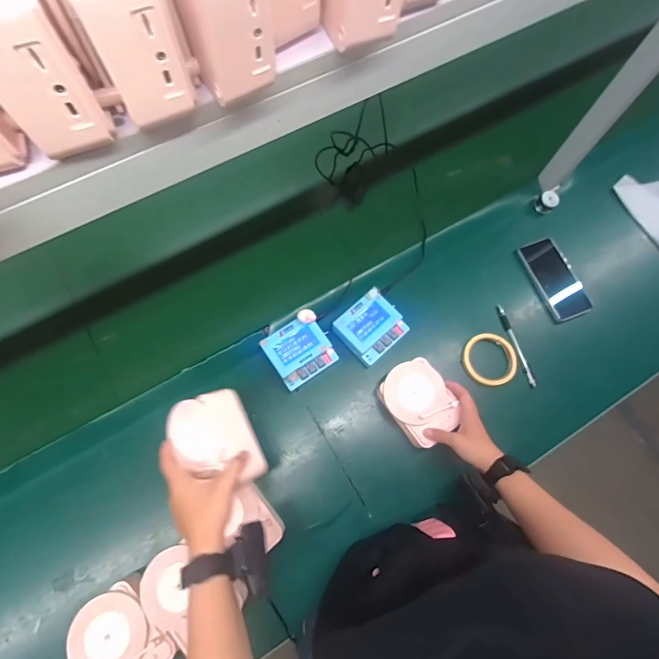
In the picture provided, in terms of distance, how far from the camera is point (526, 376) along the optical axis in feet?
2.19

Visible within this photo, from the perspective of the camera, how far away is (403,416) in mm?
597

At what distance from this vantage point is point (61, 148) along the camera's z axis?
237 millimetres

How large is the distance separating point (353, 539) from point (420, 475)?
0.15 metres

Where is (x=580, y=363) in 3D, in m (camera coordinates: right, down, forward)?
(0.472, 0.064, 0.699)

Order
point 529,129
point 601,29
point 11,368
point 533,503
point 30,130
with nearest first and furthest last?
point 30,130 < point 533,503 < point 601,29 < point 11,368 < point 529,129

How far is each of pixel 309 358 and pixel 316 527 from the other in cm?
27.0

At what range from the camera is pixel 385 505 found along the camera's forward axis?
600 millimetres

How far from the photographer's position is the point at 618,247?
764 mm

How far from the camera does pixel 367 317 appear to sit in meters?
0.65

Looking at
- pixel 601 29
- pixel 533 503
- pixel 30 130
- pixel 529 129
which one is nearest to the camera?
pixel 30 130

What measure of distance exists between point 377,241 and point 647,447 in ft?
4.31

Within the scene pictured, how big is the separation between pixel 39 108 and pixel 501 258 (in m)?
0.71

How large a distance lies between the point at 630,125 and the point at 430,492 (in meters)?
1.14

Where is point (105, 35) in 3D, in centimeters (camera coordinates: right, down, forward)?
(-11.7, -15.4, 19.5)

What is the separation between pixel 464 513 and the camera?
0.50 meters

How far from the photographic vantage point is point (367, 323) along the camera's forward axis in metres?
0.65

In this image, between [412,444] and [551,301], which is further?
[551,301]

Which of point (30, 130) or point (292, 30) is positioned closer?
point (30, 130)

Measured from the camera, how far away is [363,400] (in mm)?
656

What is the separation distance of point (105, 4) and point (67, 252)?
762 mm

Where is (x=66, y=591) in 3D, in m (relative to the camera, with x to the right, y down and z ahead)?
(-0.392, 0.391, 0.556)

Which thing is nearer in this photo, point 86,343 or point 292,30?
point 292,30
